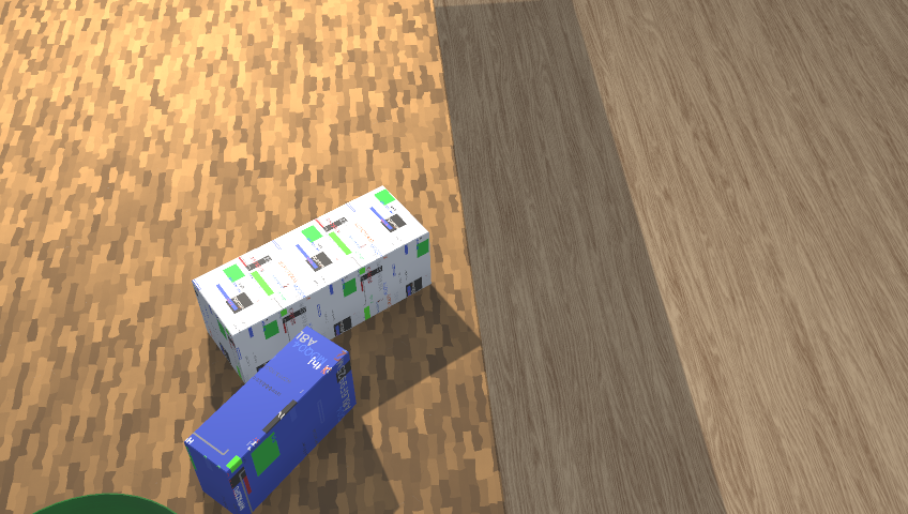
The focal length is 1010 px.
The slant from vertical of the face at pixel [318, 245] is 90 degrees.
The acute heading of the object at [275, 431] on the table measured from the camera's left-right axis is 53 degrees.
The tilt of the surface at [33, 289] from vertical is 90 degrees.
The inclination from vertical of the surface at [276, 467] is 0 degrees.
